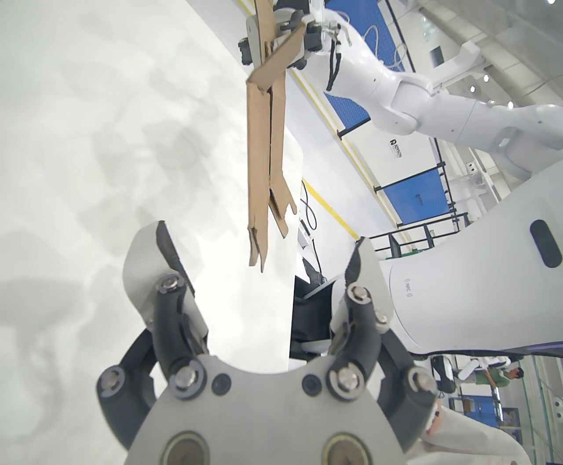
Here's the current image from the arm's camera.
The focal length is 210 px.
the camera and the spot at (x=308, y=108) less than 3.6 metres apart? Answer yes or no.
Yes.
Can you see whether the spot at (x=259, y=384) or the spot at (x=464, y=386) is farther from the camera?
The spot at (x=464, y=386).
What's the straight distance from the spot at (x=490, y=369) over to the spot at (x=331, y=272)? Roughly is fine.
4.2 metres.
